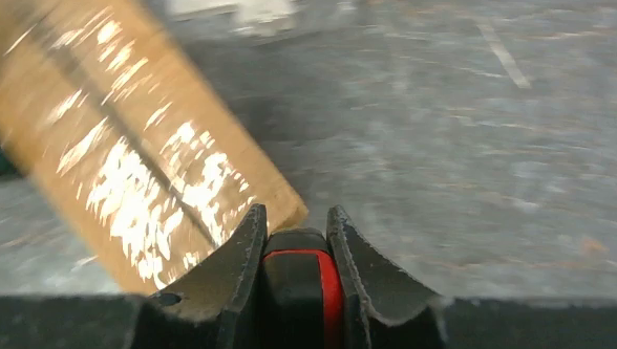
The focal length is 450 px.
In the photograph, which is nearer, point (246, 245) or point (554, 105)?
point (246, 245)

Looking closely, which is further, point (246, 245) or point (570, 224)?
point (570, 224)

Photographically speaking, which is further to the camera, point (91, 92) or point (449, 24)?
point (449, 24)

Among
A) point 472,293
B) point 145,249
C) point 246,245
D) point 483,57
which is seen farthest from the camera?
point 483,57

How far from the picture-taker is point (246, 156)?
185 mm

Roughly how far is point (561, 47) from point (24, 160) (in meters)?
0.388

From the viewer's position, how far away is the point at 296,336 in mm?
105

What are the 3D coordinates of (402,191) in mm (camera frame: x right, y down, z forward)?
(73, 13, 353)

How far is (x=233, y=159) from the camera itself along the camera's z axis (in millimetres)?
184

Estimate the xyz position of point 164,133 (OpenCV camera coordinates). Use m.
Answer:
(-0.060, -0.017, 0.187)

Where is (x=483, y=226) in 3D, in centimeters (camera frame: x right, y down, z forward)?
(13.5, 4.0, 35.1)

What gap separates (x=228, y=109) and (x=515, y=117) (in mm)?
230

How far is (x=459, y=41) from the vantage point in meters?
0.369

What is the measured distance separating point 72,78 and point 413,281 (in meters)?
0.171

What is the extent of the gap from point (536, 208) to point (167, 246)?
29.1 centimetres

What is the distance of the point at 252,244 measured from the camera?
109 mm

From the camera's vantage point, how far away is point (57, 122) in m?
0.189

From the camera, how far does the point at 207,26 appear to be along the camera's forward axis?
366 mm

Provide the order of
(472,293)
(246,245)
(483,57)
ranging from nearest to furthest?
(246,245)
(472,293)
(483,57)

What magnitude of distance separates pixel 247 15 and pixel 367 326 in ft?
1.116

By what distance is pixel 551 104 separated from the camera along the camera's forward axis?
0.364m

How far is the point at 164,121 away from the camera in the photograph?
18.7 centimetres
